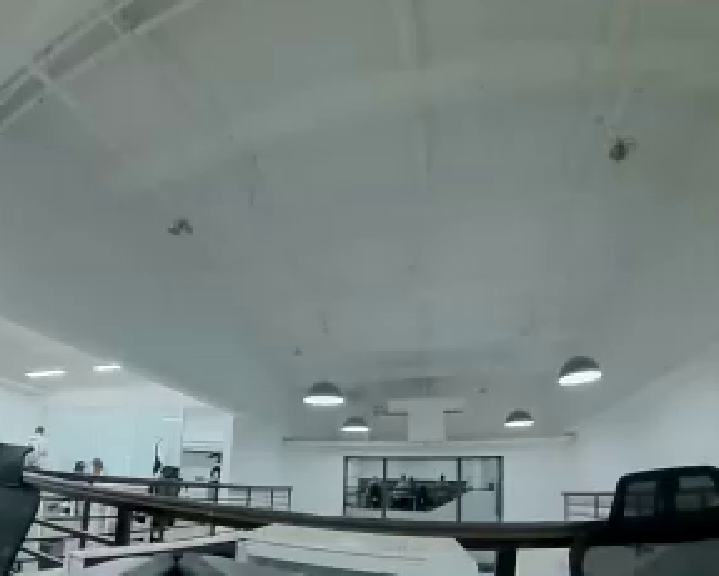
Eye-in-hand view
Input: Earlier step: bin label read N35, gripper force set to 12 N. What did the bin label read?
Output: The bin label read N35.
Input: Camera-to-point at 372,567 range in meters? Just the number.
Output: 0.51
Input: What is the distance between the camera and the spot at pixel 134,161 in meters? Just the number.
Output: 2.54
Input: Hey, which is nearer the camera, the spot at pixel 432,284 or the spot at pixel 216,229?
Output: spot at pixel 216,229
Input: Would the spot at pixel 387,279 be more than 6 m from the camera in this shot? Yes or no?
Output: no
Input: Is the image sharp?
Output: No, it is rather soft and blurry, with a dim, greyish look.
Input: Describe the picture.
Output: A wide, upward-tilted view of a large white indoor space with a high ceiling, hanging lights, railings and a windowed room at the back.
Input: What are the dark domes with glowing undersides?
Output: Hanging pendant lamps.
